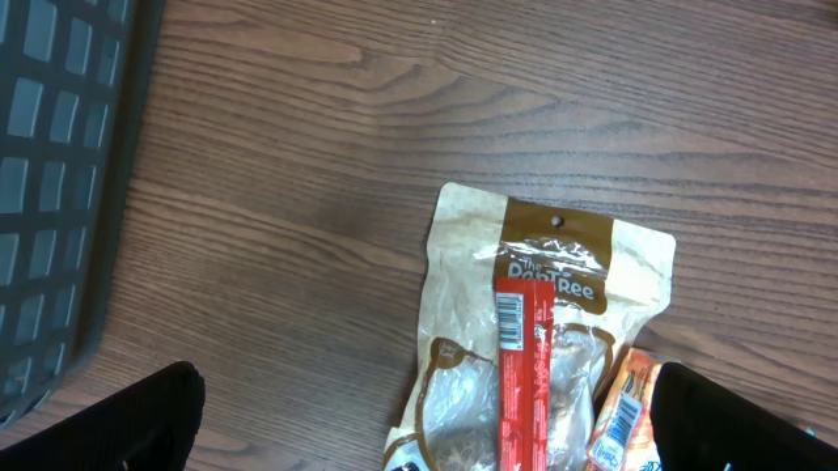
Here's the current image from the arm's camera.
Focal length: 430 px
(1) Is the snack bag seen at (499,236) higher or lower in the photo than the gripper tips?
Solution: Higher
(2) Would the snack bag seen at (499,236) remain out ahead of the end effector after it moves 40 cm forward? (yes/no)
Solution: No
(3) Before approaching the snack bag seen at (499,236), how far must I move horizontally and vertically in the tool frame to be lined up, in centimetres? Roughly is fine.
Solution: right: 5, down: 4
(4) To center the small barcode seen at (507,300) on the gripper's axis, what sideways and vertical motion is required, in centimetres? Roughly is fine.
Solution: right: 5, down: 7
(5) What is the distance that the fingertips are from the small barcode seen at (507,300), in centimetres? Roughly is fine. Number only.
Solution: 16
